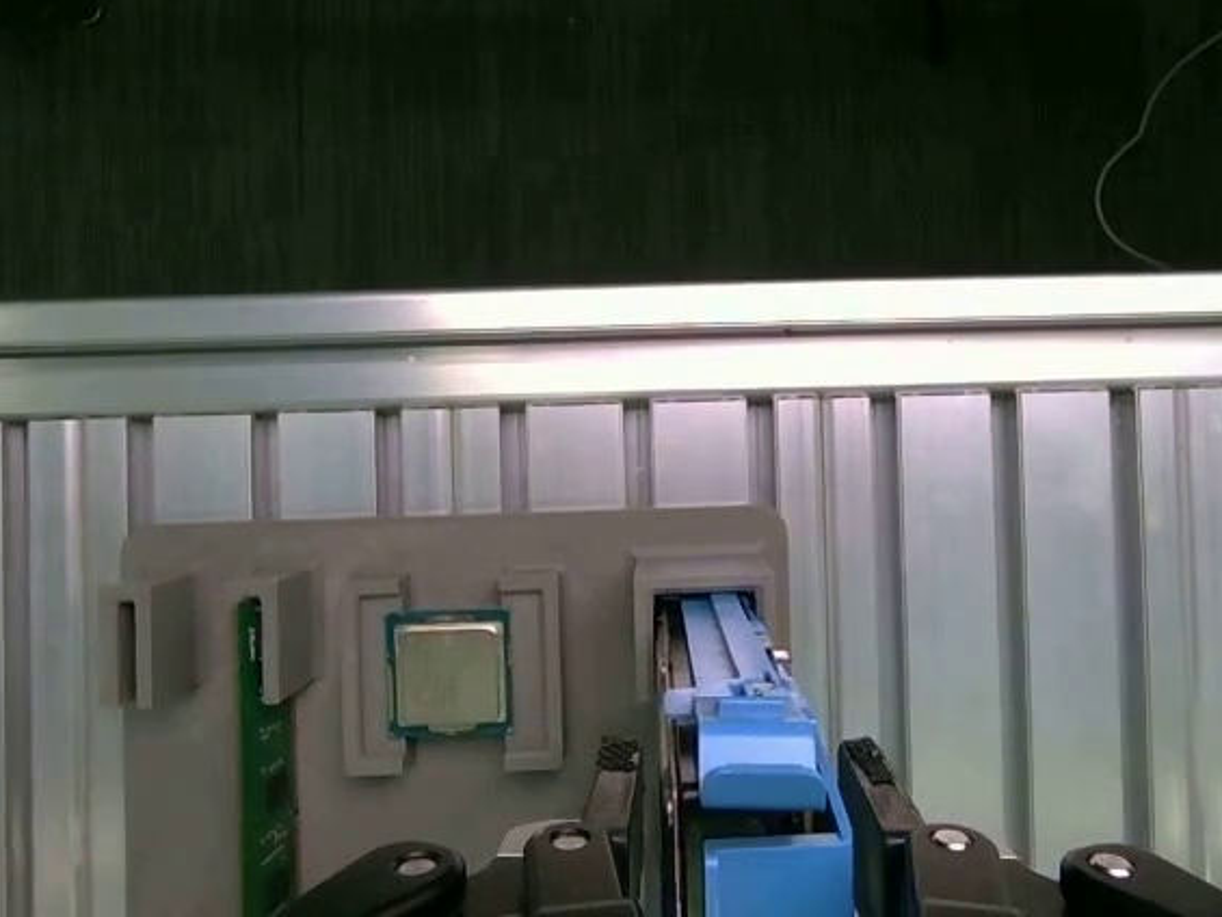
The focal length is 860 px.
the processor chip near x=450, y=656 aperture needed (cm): 3.5
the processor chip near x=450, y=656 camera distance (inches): 9.9
